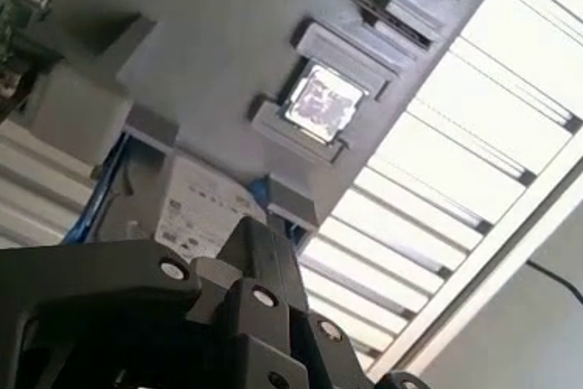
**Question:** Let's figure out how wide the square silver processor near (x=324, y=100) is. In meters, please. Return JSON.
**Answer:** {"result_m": 0.035}

